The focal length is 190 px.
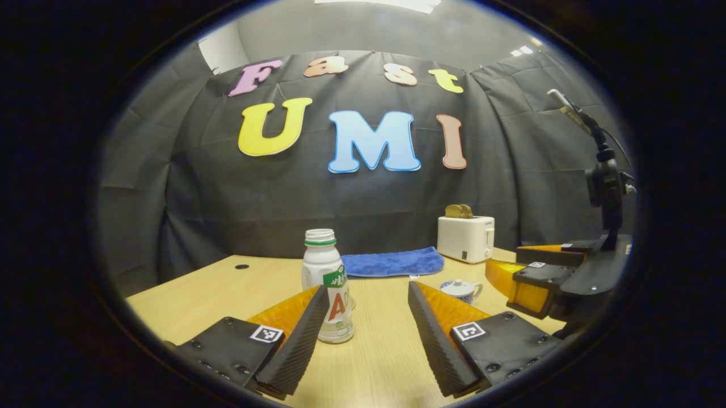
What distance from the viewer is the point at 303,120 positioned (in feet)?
2.146

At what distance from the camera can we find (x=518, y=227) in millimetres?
719

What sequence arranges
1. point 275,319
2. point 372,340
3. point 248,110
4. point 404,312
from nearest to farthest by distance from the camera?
point 275,319
point 372,340
point 404,312
point 248,110

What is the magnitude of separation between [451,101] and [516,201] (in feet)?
2.258

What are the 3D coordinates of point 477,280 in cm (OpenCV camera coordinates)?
(28.7, 20.9, 35.8)

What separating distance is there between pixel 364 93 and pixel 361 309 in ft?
2.911

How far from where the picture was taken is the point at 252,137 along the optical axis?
62.7cm

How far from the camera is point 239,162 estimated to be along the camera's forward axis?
63.1 cm

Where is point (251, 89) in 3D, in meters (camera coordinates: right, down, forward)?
(-0.603, -0.716, 0.628)

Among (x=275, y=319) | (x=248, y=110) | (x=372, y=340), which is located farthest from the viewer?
(x=248, y=110)

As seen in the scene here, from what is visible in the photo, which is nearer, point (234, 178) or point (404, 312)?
point (404, 312)

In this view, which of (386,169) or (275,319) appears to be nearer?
(275,319)

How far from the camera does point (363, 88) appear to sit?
2.199ft

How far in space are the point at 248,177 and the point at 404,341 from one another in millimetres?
790

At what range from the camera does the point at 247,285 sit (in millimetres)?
357

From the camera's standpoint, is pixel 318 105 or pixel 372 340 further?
pixel 318 105

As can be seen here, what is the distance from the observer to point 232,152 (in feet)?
2.051

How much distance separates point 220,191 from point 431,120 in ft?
3.339

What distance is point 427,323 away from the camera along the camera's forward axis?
8.0 cm

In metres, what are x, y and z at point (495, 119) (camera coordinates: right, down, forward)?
(0.757, -0.573, 0.722)

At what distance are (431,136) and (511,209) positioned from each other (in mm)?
599

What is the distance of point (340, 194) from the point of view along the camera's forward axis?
0.664m

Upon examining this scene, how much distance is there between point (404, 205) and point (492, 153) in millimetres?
580
